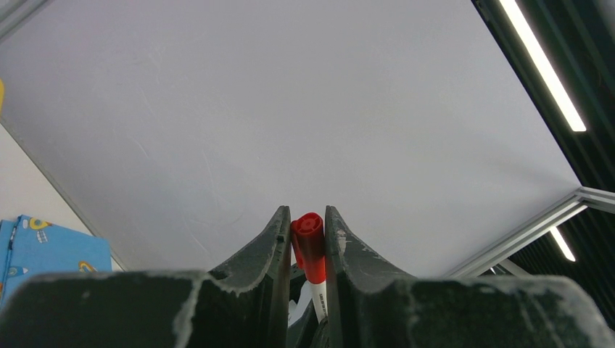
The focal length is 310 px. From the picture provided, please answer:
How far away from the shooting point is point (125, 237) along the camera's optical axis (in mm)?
725

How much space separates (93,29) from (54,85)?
15.0cm

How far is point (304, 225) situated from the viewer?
12.6 cm

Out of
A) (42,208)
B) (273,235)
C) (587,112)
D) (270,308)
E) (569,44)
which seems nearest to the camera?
(270,308)

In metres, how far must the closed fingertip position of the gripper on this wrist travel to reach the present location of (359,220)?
0.587

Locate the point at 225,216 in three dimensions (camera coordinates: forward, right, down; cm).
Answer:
(71.8, -19.9, 9.5)

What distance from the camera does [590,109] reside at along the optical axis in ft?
6.737

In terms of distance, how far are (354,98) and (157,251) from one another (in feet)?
1.877

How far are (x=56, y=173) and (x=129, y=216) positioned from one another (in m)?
0.185

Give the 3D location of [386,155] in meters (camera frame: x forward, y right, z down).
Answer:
(0.696, 0.165, -0.044)

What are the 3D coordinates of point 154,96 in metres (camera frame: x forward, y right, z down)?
(0.678, -0.344, -0.171)

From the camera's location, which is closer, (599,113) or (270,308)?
(270,308)

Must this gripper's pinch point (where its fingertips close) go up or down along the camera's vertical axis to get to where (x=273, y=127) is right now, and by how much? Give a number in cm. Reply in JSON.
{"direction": "up", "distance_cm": 12.2}

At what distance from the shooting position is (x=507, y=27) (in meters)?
2.261

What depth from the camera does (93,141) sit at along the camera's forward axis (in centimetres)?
69.2

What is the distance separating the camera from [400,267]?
0.739 metres

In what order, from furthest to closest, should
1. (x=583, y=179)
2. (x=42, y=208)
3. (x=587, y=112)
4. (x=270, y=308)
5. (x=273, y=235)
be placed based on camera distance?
(x=583, y=179) → (x=587, y=112) → (x=42, y=208) → (x=273, y=235) → (x=270, y=308)

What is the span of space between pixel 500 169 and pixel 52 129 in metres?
1.003

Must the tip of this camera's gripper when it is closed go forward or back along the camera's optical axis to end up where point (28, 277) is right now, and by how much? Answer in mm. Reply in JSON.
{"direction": "forward", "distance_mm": 330}

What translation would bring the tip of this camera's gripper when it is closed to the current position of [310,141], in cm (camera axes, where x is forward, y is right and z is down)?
(54.2, -0.2, -9.2)

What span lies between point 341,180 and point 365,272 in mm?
632

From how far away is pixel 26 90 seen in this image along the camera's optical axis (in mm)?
675

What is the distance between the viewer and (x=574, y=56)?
1.935 meters

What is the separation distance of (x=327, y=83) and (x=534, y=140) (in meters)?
0.477

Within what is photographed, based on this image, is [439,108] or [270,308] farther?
[439,108]

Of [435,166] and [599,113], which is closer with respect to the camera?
[435,166]

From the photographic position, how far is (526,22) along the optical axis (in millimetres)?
2083
